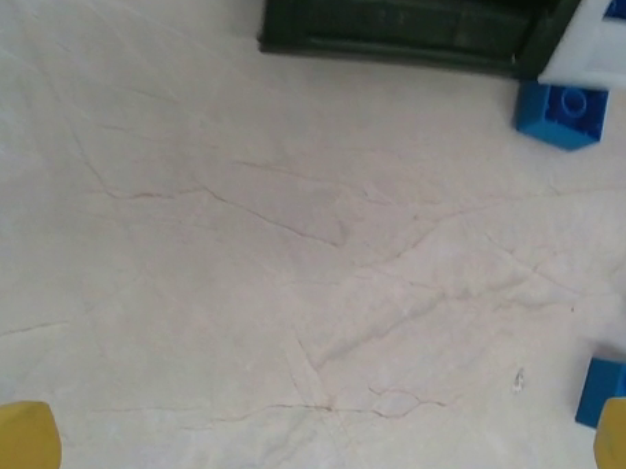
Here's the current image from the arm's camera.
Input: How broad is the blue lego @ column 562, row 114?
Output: 38mm
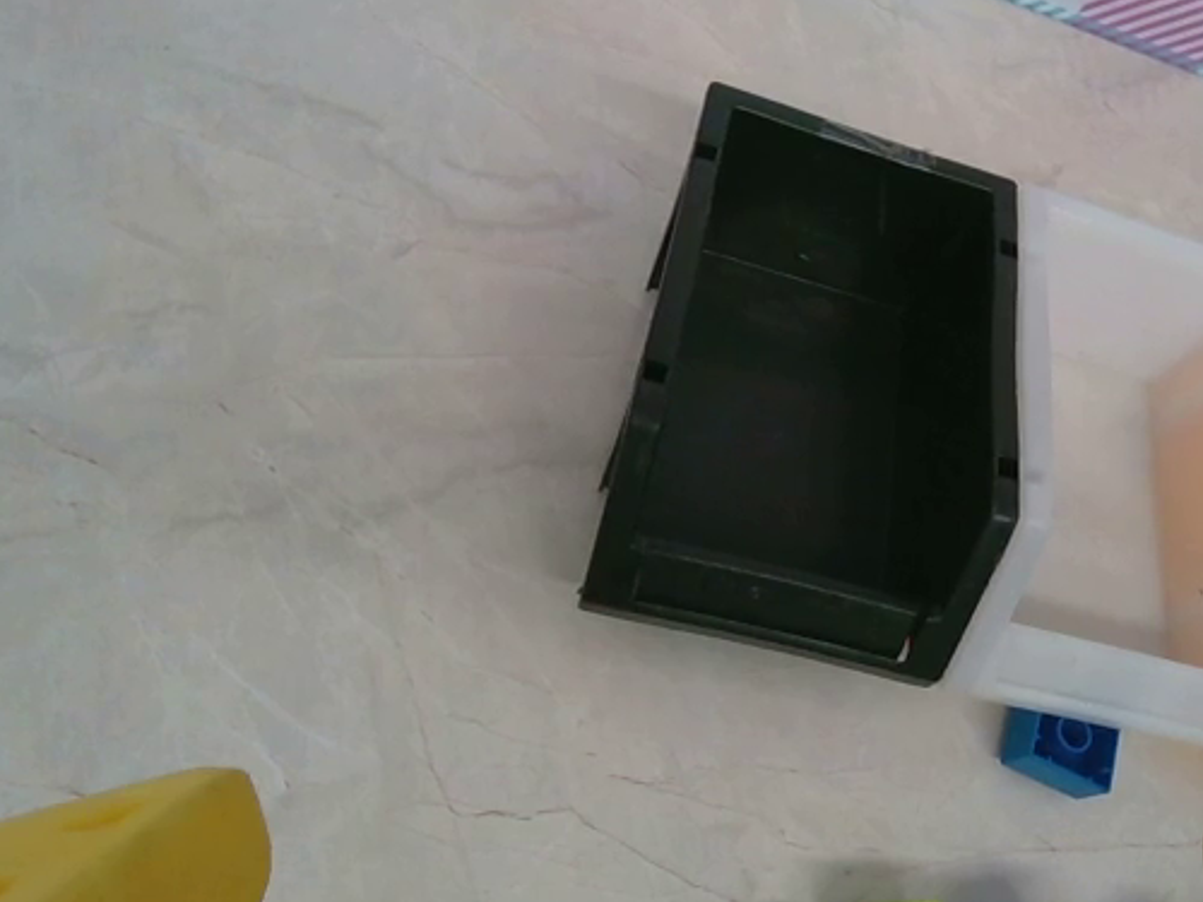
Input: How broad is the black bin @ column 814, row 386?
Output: 120mm
